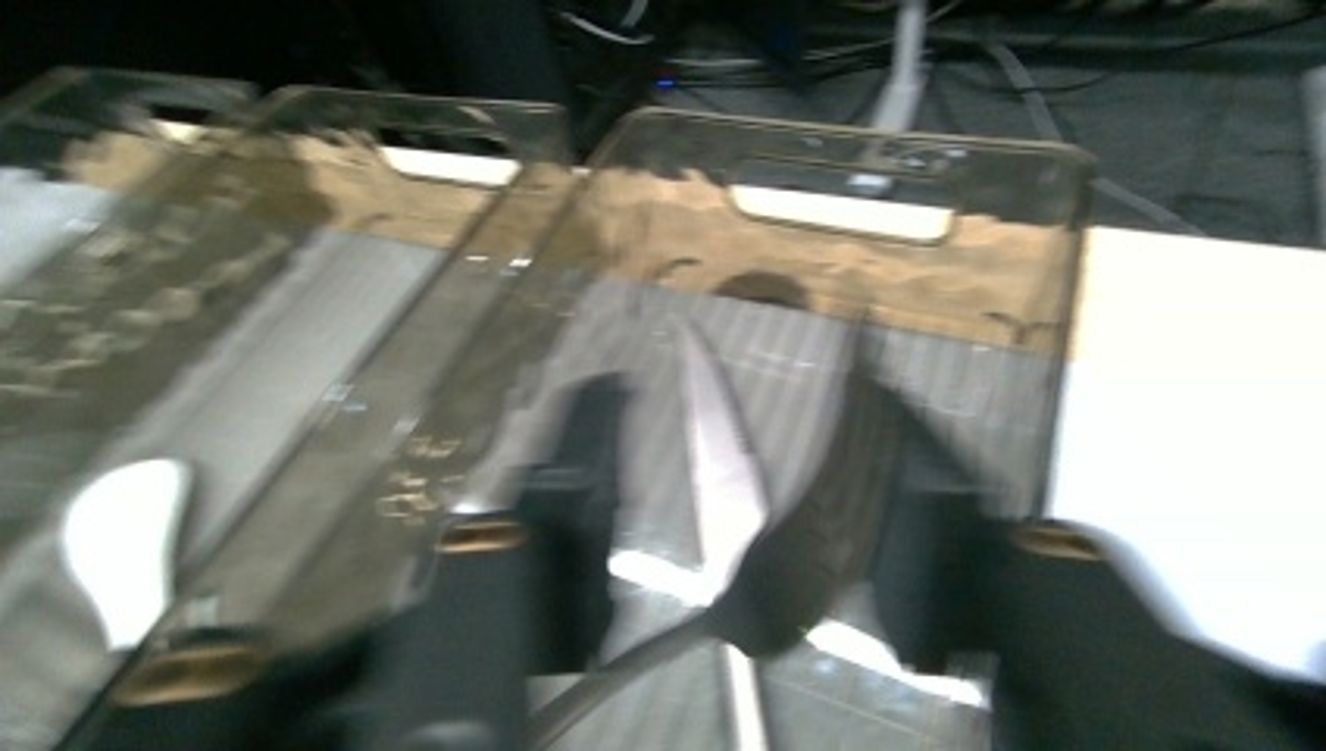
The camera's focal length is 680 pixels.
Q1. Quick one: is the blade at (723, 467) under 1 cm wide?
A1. No

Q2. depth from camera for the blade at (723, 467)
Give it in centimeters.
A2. 24.2 cm

